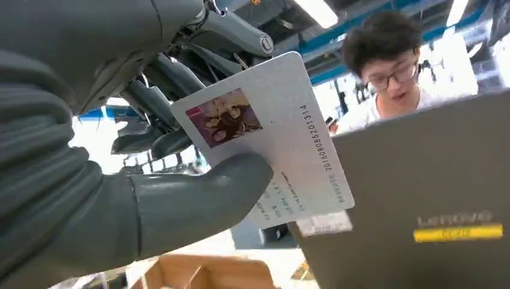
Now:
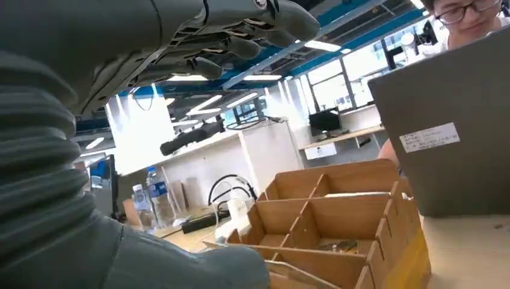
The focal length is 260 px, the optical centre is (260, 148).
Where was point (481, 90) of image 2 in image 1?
[367, 180]
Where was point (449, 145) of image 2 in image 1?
[343, 233]
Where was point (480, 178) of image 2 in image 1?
[376, 269]
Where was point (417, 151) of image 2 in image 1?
[312, 236]
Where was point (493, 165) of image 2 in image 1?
[386, 257]
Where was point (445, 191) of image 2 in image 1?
[344, 279]
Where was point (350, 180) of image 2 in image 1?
[229, 277]
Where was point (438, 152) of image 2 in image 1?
[333, 239]
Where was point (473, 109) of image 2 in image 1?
[362, 199]
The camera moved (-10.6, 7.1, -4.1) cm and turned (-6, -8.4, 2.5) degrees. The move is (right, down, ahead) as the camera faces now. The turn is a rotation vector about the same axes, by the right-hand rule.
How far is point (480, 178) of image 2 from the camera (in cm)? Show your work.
Same point in image 1: (376, 269)
Lens distortion: small
With the camera's turn undone = (376, 269) rotated by (6, 8.4, -2.5) degrees = (424, 239)
Shift in y = 239 - 178 = 61 px
Pixels from centre = 239 - 148 = 91 px
Depth = (focal length * move down - pixels from centre * move ahead) / shift = (260 * 7.1 - 91 * (-4.1)) / 61 = (1846 - (-373.1)) / 61 = 2219.1 / 61 = 36.4 cm
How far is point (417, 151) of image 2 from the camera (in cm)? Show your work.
Same point in image 1: (312, 236)
Lens distortion: small
With the camera's turn undone = (312, 236) rotated by (6, 8.4, -2.5) degrees = (354, 206)
Shift in x = 354 - 417 = -63 px
Pixels from centre = 354 - 260 = 94 px
Depth = (focal length * move right - pixels from centre * move ahead) / shift = (260 * (-10.6) - 94 * (-4.1)) / (-63) = (-2756 - (-385.4)) / (-63) = -2370.6 / (-63) = 37.6 cm
